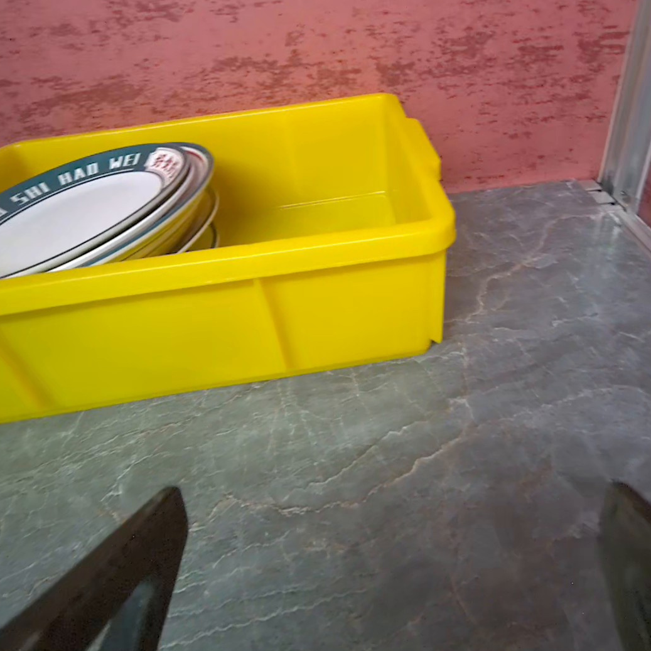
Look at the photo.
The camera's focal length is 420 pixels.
Left or right: where is the yellow plastic bin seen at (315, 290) relative to the jaws?
[A] left
[B] right
A
My fingers vs the top plate seen at (60, 212): how far apart, left to right?
[A] 25cm left
[B] 25cm right
A
Depth to the top plate seen at (60, 212), please.
[A] 12cm
[B] 7cm
[C] 19cm
[D] 32cm
D
What's the forward offset of the yellow plastic bin from the fingertips along the tool axis?
[A] 8cm
[B] 13cm
[C] 2cm
[D] 4cm
B
